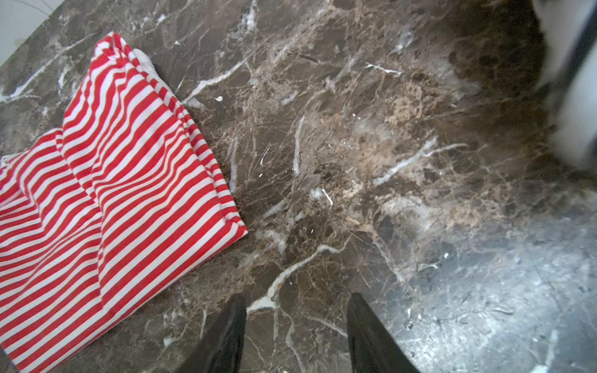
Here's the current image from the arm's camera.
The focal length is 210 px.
What horizontal-and-vertical displacement aligns the gripper with the striped cloth at pixel column 119, row 211 in mm? 124 millimeters to the left and 7 millimeters up
How far forward until the jaws are level with the striped cloth at pixel column 119, row 211 in mm? 65 millimeters
